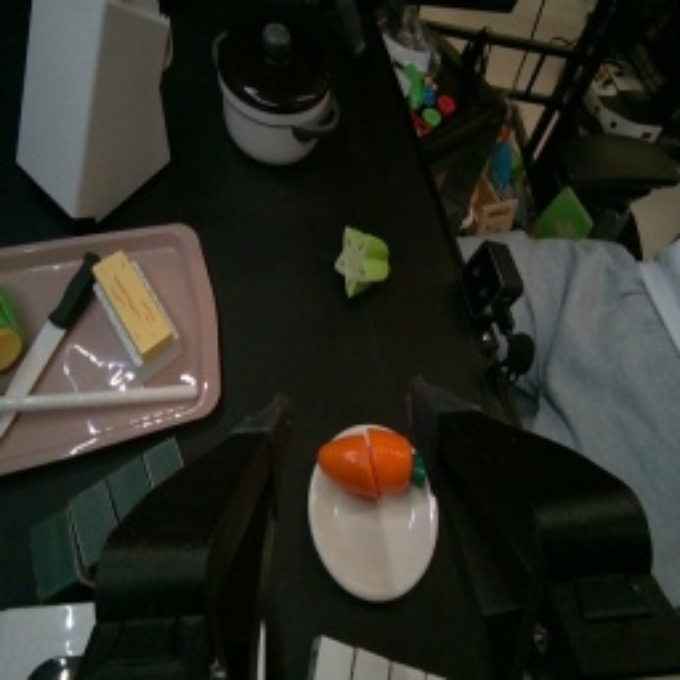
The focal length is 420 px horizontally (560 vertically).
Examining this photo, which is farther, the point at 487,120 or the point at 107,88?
the point at 487,120

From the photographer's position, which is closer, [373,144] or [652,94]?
[373,144]

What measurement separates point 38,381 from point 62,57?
15.8cm

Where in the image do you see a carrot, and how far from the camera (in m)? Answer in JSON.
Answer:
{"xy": [370, 463], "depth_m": 0.246}

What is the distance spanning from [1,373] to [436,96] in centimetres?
63.8

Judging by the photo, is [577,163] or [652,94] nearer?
[577,163]

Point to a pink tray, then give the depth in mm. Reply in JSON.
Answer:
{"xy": [120, 423], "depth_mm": 253}

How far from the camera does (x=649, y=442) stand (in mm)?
353

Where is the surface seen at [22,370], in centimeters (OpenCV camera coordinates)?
(-19.3, 1.3, 24.9)

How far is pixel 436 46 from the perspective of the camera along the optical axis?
2.411 feet

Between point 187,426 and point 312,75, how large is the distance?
8.99 inches

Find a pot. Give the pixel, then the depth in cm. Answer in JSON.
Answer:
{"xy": [277, 112], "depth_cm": 32.5}

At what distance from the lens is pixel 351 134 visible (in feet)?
1.310

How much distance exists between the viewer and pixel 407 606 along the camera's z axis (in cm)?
24.9

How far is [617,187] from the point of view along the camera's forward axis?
639 millimetres

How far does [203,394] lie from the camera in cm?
26.7

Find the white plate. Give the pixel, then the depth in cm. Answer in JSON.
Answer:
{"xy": [370, 545], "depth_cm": 25.1}

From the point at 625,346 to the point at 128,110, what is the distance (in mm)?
450

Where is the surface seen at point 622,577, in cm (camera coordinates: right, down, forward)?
(4.9, 3.1, 7.2)

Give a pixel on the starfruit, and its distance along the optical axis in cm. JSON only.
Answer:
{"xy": [365, 258], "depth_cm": 31.4}

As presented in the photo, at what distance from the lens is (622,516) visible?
0.239 feet

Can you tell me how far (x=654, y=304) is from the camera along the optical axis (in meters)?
0.414
